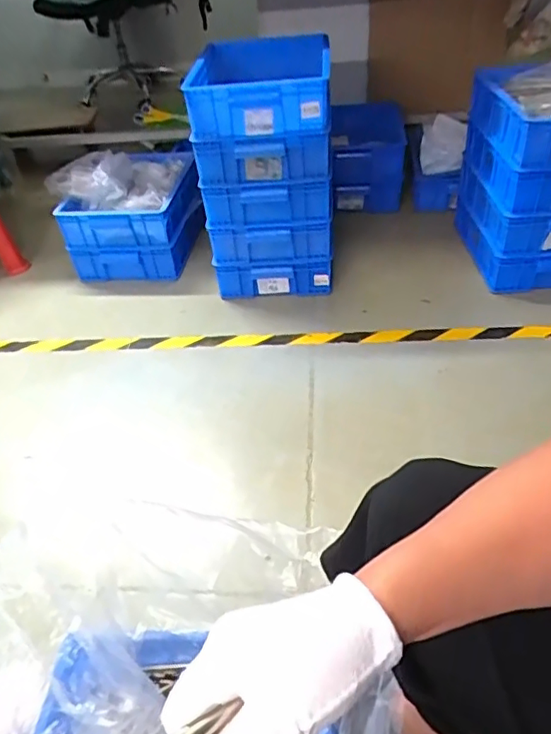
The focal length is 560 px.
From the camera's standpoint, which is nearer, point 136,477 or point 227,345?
point 136,477

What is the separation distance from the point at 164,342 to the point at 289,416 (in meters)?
0.37

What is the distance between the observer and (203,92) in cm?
106.7

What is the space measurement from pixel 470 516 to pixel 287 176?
0.97 metres

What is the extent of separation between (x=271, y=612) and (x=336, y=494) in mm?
640

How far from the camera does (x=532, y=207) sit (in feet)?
3.85

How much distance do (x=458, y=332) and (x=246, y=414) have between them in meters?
0.51

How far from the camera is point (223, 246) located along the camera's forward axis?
130.2cm

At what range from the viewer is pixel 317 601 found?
0.30 meters

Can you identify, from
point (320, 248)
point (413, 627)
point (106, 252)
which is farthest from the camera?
point (106, 252)

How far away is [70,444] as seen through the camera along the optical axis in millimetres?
1089

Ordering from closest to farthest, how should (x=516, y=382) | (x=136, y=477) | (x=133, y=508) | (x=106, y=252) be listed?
(x=133, y=508)
(x=136, y=477)
(x=516, y=382)
(x=106, y=252)

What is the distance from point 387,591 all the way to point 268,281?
1120 millimetres

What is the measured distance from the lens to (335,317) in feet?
4.57

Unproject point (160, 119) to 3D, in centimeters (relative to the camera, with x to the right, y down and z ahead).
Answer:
(-39.9, -85.6, 194.5)

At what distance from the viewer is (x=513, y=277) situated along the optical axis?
50.80 inches

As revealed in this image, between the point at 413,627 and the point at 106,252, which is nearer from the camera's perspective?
the point at 413,627

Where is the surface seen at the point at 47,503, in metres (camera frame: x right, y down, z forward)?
(-0.410, 0.246, 1.012)

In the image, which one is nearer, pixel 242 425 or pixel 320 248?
pixel 242 425

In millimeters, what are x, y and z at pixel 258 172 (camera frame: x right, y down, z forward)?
(-35, -407, 1176)

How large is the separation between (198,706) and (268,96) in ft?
3.44

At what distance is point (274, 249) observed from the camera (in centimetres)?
130.8

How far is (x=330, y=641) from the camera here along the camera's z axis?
0.915 feet
